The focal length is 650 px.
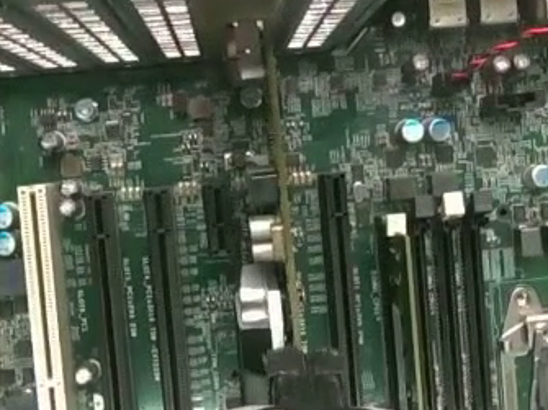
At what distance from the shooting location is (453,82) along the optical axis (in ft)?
0.756

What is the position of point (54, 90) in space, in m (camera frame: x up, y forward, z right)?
(0.041, 0.224, -0.077)

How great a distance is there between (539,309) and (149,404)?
0.146m

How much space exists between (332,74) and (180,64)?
0.055 metres

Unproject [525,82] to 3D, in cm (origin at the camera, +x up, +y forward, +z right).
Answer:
(4.5, 23.4, 9.2)

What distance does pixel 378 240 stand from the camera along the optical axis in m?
0.234

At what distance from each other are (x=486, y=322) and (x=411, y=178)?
6.0 cm

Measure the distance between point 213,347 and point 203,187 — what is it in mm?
58

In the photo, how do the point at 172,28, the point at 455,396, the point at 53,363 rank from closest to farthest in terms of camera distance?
the point at 172,28
the point at 53,363
the point at 455,396

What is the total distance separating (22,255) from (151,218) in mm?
46

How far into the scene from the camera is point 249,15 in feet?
0.521

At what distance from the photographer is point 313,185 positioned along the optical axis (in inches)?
9.11

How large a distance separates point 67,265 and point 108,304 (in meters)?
0.020

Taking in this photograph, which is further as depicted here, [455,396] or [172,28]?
[455,396]

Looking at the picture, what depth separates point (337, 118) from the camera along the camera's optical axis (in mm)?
231

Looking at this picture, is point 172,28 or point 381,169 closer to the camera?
point 172,28

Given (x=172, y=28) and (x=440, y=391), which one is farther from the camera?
(x=440, y=391)

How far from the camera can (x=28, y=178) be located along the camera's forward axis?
22.6 cm

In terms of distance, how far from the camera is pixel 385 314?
23.6 centimetres

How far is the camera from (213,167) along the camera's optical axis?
0.753ft

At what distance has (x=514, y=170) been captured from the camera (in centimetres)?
23.6

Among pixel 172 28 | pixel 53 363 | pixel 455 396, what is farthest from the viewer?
pixel 455 396

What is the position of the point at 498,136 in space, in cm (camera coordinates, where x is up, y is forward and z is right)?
(2.5, 23.5, 8.2)
